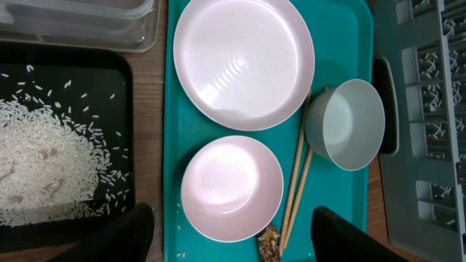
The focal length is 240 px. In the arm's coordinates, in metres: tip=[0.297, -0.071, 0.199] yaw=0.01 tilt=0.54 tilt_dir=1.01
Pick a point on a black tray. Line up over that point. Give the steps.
Black tray: pixel (96, 68)
Spot straight below the gripper: (181, 157)
Gap right in the picture ≈ -0.093 m
Gap up in the picture ≈ 0.100 m
Picture right, in the arm's axes = (cos(yaw), sin(yaw)) = (cos(0.01), sin(0.01)) = (1.000, 0.010)
Picture up, in the arm's axes = (-sin(yaw), cos(yaw)) = (-0.010, 1.000)
Move = gap right · picture right + gap up · picture up = -0.093 · (1.000, 0.010) + 0.100 · (-0.010, 1.000) = (-0.094, 0.099) m
Target = tip + move = (0.297, -0.071) + (-0.094, 0.099) = (0.203, 0.028) m
Distance to move = √((-0.094)² + 0.099²) = 0.137 m
Lined up already (within 0.02 m)? 0.137 ≥ 0.02, so no
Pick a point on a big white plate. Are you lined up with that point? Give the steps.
Big white plate: pixel (243, 47)
Spot straight below the gripper: (181, 157)
Gap right in the picture ≈ 0.077 m
Gap up in the picture ≈ 0.140 m
Picture right, in the arm's axes = (cos(yaw), sin(yaw)) = (cos(0.01), sin(0.01)) = (1.000, 0.010)
Picture up, in the arm's axes = (-sin(yaw), cos(yaw)) = (-0.010, 1.000)
Move = gap right · picture right + gap up · picture up = 0.077 · (1.000, 0.010) + 0.140 · (-0.010, 1.000) = (0.076, 0.141) m
Target = tip + move = (0.297, -0.071) + (0.076, 0.141) = (0.373, 0.070) m
Distance to move = √(0.076² + 0.141²) = 0.160 m
Lined up (within 0.02 m)? 0.160 ≥ 0.02, so no
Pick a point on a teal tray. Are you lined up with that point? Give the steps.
Teal tray: pixel (338, 18)
Spot straight below the gripper: (181, 157)
Gap right in the picture ≈ 0.231 m
Gap up in the picture ≈ 0.204 m
Picture right, in the arm's axes = (cos(yaw), sin(yaw)) = (cos(0.01), sin(0.01)) = (1.000, 0.010)
Picture up, in the arm's axes = (-sin(yaw), cos(yaw)) = (-0.010, 1.000)
Move = gap right · picture right + gap up · picture up = 0.231 · (1.000, 0.010) + 0.204 · (-0.010, 1.000) = (0.229, 0.206) m
Target = tip + move = (0.297, -0.071) + (0.229, 0.206) = (0.526, 0.135) m
Distance to move = √(0.229² + 0.206²) = 0.308 m
Lined up (within 0.02 m)? 0.308 ≥ 0.02, so no
